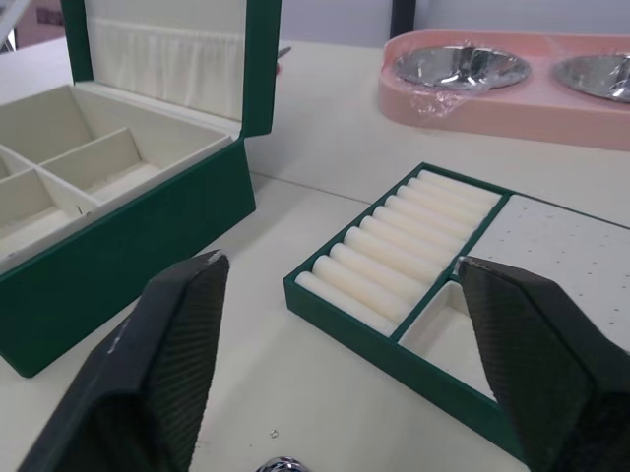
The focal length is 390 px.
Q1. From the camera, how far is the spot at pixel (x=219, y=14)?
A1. 9.7 inches

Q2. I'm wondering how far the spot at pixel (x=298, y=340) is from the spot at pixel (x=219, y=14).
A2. 8.2 inches

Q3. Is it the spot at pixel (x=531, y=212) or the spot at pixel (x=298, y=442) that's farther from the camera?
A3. the spot at pixel (x=531, y=212)

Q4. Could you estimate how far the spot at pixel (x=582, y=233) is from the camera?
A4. 8.5 inches

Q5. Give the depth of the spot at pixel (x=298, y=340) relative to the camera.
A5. 7.8 inches

